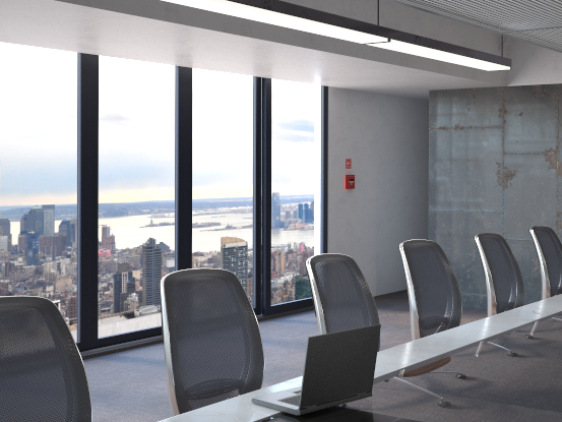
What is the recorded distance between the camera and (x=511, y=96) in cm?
992

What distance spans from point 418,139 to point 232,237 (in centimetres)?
385

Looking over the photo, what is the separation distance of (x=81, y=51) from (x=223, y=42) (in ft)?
4.39

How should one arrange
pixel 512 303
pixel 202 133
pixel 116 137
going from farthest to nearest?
1. pixel 202 133
2. pixel 116 137
3. pixel 512 303

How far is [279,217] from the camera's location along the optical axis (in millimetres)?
9836

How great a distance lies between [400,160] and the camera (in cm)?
1177

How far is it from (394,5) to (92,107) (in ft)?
9.18

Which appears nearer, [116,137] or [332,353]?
[332,353]

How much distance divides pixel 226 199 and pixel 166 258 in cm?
99

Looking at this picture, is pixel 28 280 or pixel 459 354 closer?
pixel 459 354

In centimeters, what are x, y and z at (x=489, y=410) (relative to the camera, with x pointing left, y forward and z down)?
(-74, 319, 71)

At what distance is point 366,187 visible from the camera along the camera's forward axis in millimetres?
11126

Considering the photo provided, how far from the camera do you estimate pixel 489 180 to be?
10126 mm

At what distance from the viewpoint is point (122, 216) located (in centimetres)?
816

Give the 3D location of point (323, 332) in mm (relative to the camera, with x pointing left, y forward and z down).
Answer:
(-207, 4348, 579)

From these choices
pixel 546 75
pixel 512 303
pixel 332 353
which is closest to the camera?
pixel 332 353

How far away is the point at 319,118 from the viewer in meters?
10.4

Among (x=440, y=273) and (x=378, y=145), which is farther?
(x=378, y=145)

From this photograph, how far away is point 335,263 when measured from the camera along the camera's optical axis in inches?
181

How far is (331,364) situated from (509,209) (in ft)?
23.7

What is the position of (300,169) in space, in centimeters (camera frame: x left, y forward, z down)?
(-22, 1010, -47)

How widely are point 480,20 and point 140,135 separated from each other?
465 cm

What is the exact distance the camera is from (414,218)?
12086mm
